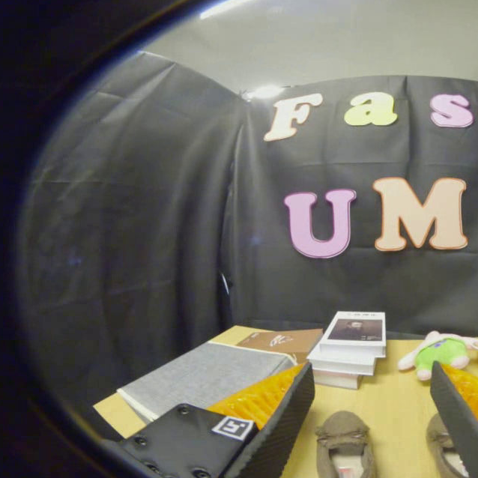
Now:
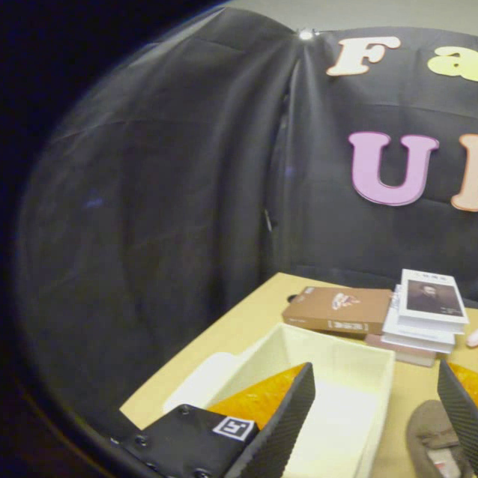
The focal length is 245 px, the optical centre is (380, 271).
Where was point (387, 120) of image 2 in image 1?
[313, 179]
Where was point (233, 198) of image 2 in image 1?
[191, 258]
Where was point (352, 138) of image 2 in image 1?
[286, 200]
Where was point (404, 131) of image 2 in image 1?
[327, 187]
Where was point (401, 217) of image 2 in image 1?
[337, 267]
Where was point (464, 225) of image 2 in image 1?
[393, 265]
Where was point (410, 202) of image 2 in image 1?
[341, 252]
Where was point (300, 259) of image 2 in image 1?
[255, 315]
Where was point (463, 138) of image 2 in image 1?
[376, 184]
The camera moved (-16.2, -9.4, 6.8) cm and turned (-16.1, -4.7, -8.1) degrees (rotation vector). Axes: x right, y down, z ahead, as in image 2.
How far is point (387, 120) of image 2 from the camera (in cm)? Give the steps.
Match in image 1: (313, 179)
Lens distortion: too large to triangulate
Depth: about 75.4 cm
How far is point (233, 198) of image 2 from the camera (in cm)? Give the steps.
Match in image 1: (191, 258)
Lens distortion: too large to triangulate
Depth: about 73.5 cm
